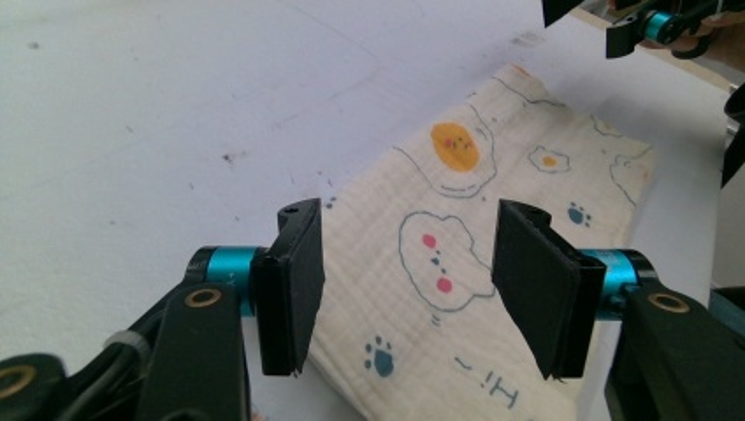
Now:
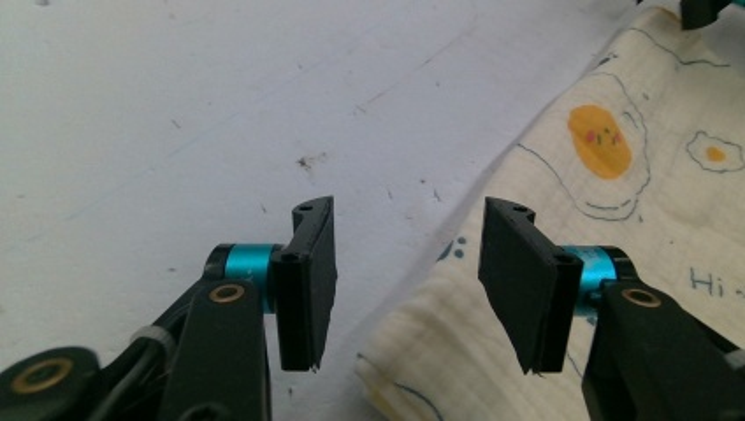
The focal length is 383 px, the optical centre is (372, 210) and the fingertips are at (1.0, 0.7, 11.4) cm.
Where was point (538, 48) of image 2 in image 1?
[424, 90]
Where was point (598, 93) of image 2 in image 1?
[456, 115]
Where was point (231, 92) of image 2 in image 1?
[176, 110]
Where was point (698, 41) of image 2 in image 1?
[541, 88]
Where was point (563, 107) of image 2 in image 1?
[428, 123]
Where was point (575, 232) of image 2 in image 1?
[429, 204]
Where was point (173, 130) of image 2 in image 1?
[126, 133]
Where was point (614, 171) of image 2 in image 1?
[465, 166]
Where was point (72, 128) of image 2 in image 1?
[45, 129]
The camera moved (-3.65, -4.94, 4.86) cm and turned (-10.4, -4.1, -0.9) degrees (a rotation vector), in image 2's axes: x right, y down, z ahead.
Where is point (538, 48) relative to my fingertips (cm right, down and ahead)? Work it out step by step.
Same point in image 1: (424, 90)
Lens distortion: small
Corrected for the turn = (424, 90) rotated by (10.4, 4.1, 0.9) degrees = (460, 7)
Disparity in x = 460 - 538 = -78 px
Pixels from centre = 460 - 372 = 88 px
Depth = (focal length * move right - pixels from centre * move ahead) / disparity = (383 * (-3.65) - 88 * 4.86) / (-78) = (-1397.95 - 427.68) / (-78) = -1825.63 / (-78) = 23.4 cm
Right of the camera: about 10.3 cm
Down from the camera: about -10.1 cm
From the fingertips = (right, down, depth) - fingertips = (10.3, -10.1, 23.4) - (1.0, 0.7, 11.4) = (9.3, -10.8, 12.0) cm
Between the fingers? no
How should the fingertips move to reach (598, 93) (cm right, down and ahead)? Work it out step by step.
Same point in image 1: (456, 115)
Lens distortion: small
Corrected for the turn = (456, 115) rotated by (10.4, 4.1, 0.9) degrees = (494, 36)
Disparity in x = 494 - 598 = -104 px
Pixels from centre = 494 - 372 = 122 px
Depth = (focal length * move right - pixels from centre * move ahead) / disparity = (383 * (-3.65) - 122 * 4.86) / (-104) = (-1397.95 - 592.92) / (-104) = -1990.87 / (-104) = 19.1 cm
Right of the camera = (x - centre x) * depth / focal length = (598 - 372) * 19.1 / 383 = 11.3 cm
Down from the camera = (y - centre y) * depth / focal length = (93 - 210) * 19.1 / 383 = -5.8 cm
From the fingertips = (right, down, depth) - fingertips = (11.3, -5.8, 19.1) - (1.0, 0.7, 11.4) = (10.3, -6.5, 7.7) cm
Between the fingers? no
